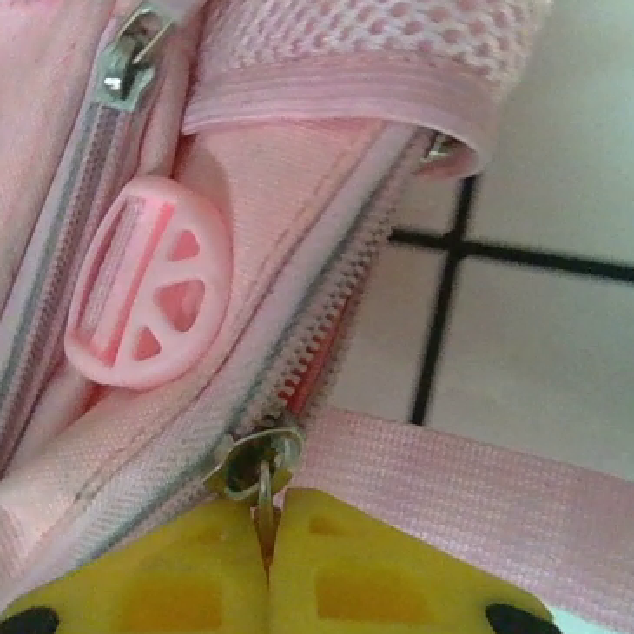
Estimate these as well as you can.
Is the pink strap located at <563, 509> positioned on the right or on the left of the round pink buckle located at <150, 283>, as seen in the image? right
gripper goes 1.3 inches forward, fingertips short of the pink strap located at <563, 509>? no
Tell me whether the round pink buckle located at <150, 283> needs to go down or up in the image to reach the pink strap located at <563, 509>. down
